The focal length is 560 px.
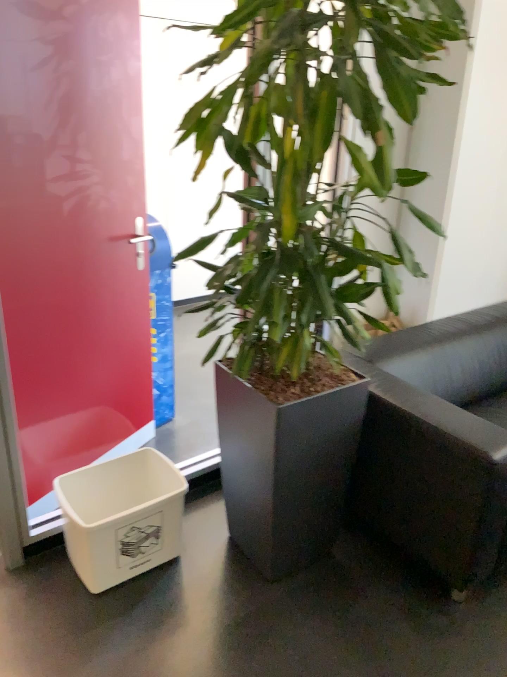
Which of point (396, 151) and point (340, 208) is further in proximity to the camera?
point (396, 151)

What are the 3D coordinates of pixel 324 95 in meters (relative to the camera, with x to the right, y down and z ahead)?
(0.17, -0.56, 1.35)

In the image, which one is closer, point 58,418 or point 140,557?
point 140,557

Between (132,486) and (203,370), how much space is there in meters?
1.36

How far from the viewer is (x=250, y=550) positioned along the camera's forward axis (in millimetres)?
2020

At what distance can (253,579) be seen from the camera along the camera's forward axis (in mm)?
2027

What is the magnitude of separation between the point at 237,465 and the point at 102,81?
1.50 meters

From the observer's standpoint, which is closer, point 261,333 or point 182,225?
point 261,333

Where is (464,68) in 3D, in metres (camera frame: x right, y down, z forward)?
(0.88, -1.09, 2.35)

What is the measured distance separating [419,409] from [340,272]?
0.63 m

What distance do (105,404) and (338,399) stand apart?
1.18m

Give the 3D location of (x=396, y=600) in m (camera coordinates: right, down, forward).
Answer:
(0.50, 0.93, 1.95)

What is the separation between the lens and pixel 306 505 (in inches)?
78.2

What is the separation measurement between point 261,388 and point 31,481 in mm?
1018

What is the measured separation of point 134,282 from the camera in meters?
2.60

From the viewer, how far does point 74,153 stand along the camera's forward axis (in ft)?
6.79

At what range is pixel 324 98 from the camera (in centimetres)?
135

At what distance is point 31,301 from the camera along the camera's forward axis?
6.70ft

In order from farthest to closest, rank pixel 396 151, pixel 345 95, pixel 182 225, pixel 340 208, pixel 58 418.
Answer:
pixel 182 225 → pixel 396 151 → pixel 58 418 → pixel 340 208 → pixel 345 95

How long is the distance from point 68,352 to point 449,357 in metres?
1.62

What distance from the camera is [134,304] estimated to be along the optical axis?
8.64ft

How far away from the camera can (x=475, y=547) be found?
184cm

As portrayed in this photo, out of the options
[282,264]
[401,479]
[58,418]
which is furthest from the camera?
[58,418]
